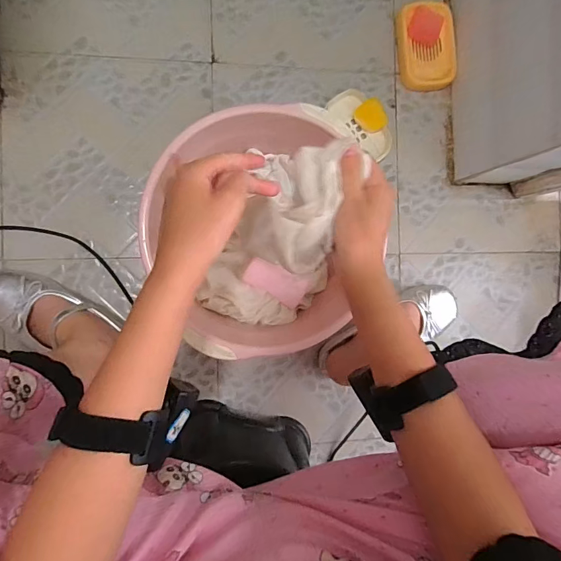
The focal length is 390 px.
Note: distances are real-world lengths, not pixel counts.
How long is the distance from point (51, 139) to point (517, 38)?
2.145 feet

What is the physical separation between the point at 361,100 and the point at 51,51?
1.532 feet

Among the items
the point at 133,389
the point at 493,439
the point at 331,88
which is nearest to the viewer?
the point at 133,389

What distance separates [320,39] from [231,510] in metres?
0.655

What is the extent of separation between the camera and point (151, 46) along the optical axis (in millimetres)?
564

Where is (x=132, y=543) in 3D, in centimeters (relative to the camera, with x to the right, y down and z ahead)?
(-11.6, 20.6, 30.8)

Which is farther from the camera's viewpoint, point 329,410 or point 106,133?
point 329,410

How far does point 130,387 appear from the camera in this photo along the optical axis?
26.0cm

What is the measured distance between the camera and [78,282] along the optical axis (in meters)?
0.562

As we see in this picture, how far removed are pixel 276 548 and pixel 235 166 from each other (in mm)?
311

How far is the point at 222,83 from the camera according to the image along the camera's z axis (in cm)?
58.8

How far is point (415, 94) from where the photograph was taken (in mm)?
635

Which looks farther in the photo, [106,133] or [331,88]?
[331,88]

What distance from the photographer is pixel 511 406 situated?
363mm

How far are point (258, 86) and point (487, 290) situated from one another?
50.5 centimetres

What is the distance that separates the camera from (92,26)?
551 mm

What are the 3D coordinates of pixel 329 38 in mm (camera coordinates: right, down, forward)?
(79, -391, 615)

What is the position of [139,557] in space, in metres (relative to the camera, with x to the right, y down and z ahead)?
(-0.110, 0.215, 0.306)

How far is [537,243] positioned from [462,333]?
0.705 ft

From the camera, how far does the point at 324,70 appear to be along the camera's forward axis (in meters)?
0.613

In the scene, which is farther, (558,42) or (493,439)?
(558,42)

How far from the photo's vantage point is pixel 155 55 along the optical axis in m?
0.566

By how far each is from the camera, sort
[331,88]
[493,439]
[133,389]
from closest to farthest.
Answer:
1. [133,389]
2. [493,439]
3. [331,88]
